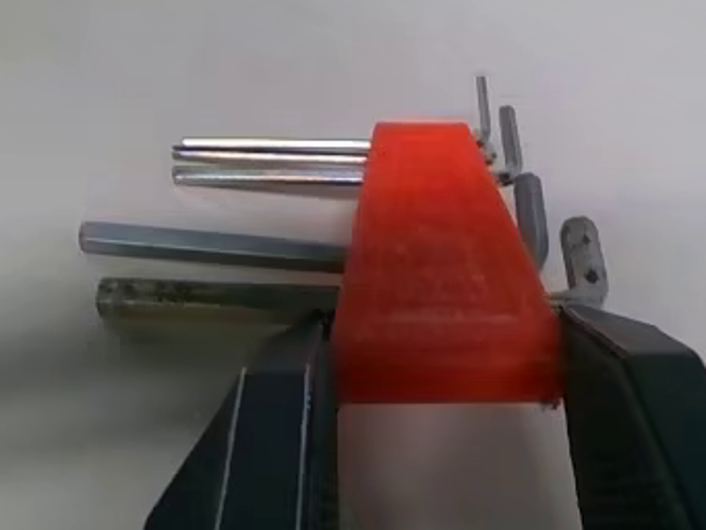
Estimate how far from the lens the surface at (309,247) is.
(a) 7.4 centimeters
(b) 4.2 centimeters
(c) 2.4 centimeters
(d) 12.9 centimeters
d
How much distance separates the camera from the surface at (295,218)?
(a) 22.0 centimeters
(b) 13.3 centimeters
b
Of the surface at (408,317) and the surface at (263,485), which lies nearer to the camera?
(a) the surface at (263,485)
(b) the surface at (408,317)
a
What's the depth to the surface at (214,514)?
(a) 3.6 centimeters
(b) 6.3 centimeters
b
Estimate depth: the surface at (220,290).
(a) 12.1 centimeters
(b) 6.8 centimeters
a
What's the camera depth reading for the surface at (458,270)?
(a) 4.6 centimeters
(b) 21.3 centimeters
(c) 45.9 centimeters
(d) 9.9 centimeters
d
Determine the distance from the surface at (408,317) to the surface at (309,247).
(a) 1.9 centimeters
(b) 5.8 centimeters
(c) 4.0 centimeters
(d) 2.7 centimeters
c
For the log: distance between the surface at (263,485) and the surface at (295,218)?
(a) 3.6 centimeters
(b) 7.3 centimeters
b
